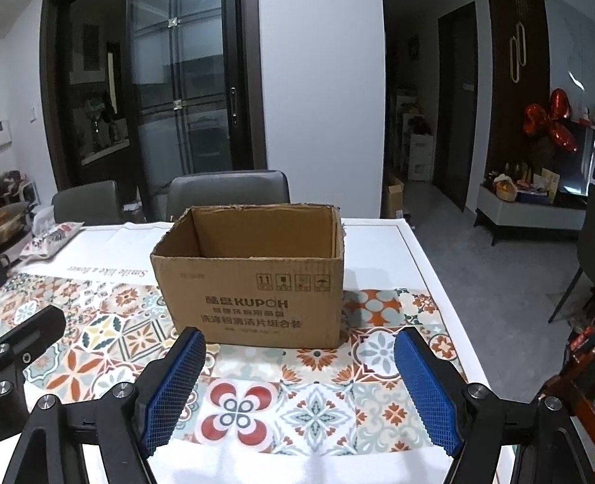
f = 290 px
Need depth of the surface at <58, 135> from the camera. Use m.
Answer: roughly 1.44 metres
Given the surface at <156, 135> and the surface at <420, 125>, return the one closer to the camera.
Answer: the surface at <156, 135>
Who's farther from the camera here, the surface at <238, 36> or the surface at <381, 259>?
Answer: the surface at <238, 36>
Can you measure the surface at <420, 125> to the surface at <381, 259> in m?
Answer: roughly 3.34 metres
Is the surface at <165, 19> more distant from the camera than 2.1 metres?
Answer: nope
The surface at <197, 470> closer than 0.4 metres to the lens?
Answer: yep
